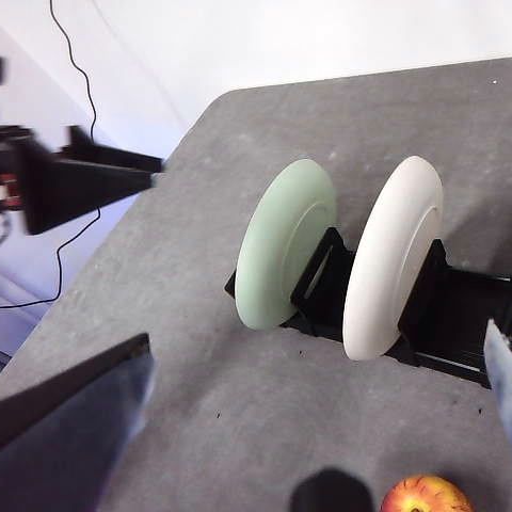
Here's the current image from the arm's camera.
sideways offset of the apple at 420,493 from fingertips (mm; count right as positive): 74
sideways offset of the white plate at 404,223 from fingertips (mm; count right as positive): 64
sideways offset of the green plate at 292,216 from fingertips (mm; count right as positive): -30
remaining stroke from the jaw tips to the white plate at 404,223 (mm): 244
the green plate at 292,216 forward separation from the fingertips along the gripper's axis (mm): 340
the apple at 420,493 offset above or below gripper aim (wrist camera) (mm; positive means up): -231
